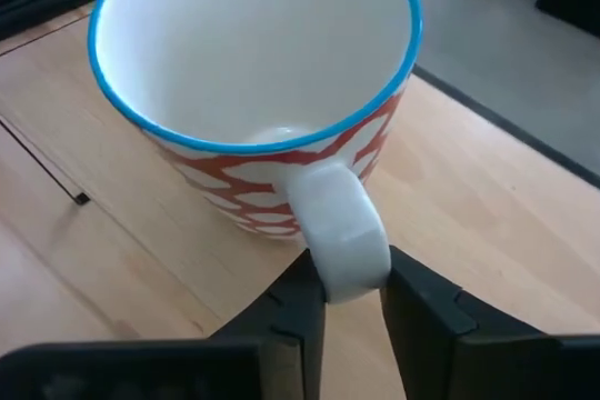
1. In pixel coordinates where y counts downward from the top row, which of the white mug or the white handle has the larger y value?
the white handle
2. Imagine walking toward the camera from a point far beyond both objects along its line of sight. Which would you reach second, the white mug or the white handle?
the white handle
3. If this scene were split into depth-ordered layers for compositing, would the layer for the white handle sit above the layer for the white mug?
yes
